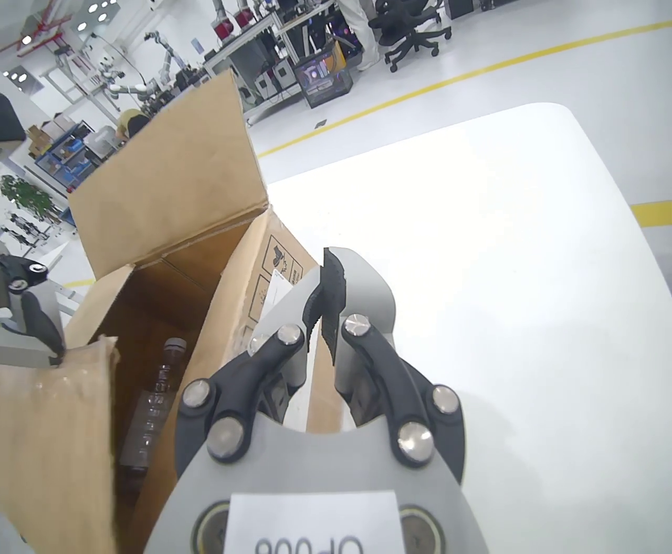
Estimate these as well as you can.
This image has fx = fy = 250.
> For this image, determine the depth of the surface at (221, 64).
Relative to the camera, the surface at (221, 64) sits at a depth of 290 cm.
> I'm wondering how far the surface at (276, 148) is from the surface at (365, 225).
Taking depth into account, the surface at (365, 225) and the surface at (276, 148) are 243 cm apart.
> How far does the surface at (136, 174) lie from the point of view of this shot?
The distance from the camera to the surface at (136, 174) is 27 cm.
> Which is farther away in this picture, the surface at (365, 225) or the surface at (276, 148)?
Measured from the camera, the farther of the surface at (365, 225) and the surface at (276, 148) is the surface at (276, 148).
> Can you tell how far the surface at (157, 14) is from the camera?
The depth of the surface at (157, 14) is 411 cm.
